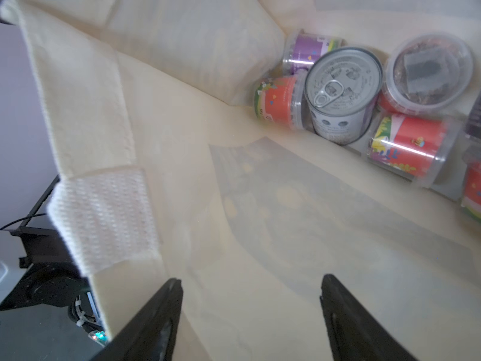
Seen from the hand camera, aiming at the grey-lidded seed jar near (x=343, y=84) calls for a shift up.
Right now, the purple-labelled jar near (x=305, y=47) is 266 mm from the gripper tips.
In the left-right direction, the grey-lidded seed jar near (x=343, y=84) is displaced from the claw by 95 mm to the right.
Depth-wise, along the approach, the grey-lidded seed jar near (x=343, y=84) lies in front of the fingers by 172 mm.
